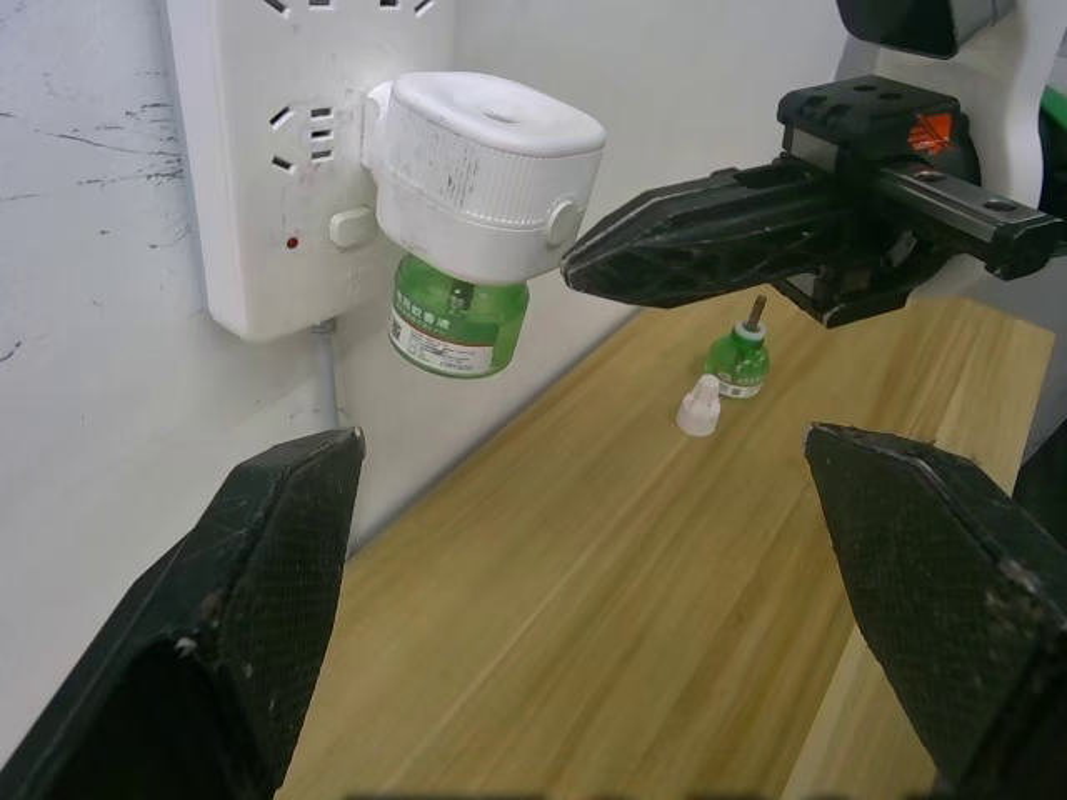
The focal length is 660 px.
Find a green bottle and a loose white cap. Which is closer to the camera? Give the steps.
Green bottle: pixel (457, 315), depth ≈ 19.6 cm
Loose white cap: pixel (701, 404), depth ≈ 45.4 cm
Compare the depths: 19.6 < 45.4
Answer: green bottle
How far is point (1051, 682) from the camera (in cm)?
5.8
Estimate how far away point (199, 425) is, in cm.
23.8
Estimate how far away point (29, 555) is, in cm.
21.0
